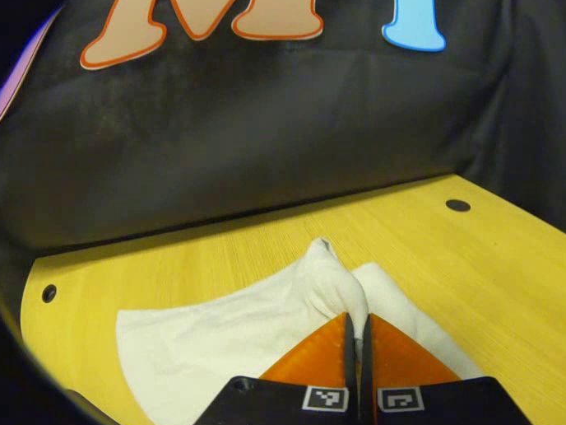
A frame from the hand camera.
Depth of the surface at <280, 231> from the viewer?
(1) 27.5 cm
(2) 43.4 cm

2

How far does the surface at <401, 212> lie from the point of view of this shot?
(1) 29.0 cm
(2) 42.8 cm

2

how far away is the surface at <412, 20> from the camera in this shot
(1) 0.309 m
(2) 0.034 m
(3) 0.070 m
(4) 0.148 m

1

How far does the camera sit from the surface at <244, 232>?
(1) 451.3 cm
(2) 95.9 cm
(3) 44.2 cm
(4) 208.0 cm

3

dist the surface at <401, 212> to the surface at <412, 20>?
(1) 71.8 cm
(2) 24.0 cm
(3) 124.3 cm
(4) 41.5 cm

4

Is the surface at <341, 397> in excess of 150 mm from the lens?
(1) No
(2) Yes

1

